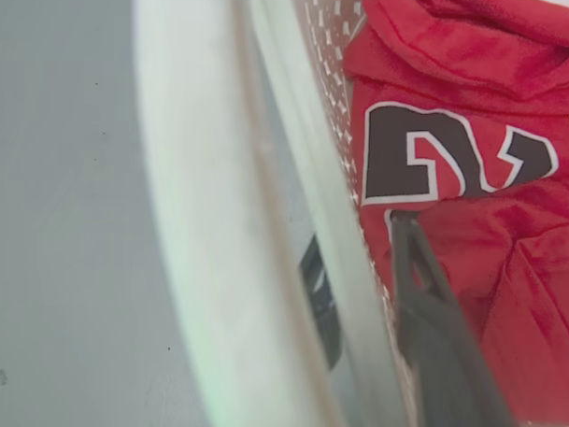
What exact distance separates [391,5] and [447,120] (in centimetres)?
5.1

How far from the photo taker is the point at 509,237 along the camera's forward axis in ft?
0.582

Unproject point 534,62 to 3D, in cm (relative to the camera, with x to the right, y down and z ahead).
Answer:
(9.8, -6.0, 16.4)

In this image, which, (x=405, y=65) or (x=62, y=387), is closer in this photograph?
(x=405, y=65)

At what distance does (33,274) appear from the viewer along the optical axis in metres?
0.265

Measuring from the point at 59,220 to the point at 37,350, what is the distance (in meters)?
0.069

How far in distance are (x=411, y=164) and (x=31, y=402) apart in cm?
23.3

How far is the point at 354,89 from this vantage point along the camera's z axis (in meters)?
0.191

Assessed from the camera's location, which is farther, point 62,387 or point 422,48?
point 62,387

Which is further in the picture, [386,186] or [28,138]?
[28,138]

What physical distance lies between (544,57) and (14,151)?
263 millimetres

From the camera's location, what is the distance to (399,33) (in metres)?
0.172

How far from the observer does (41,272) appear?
0.265 metres

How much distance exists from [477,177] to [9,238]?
0.238 m

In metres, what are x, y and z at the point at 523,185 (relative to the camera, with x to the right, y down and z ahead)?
(0.099, -0.012, 0.177)

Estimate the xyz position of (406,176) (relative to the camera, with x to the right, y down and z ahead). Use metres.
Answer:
(0.049, -0.015, 0.180)

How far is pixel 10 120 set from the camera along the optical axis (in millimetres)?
267

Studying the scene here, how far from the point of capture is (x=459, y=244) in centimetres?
18.2

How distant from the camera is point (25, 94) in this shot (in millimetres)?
266

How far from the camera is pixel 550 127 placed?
172 millimetres

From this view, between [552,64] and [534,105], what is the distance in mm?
17
